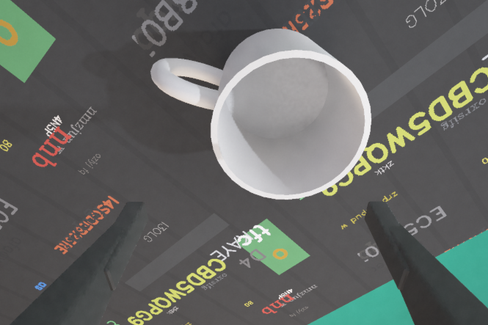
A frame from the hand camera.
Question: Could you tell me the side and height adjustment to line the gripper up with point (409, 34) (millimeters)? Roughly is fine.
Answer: right by 101 mm, up by 40 mm

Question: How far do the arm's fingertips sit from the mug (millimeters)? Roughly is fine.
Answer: 131 mm

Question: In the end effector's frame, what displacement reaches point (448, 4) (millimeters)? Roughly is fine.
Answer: right by 121 mm, up by 58 mm, forward by 137 mm

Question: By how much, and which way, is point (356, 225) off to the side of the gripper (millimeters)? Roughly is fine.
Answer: right by 95 mm

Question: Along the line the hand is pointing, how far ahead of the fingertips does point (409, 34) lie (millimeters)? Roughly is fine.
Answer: 137 mm

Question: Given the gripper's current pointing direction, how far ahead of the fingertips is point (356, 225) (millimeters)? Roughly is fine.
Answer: 139 mm

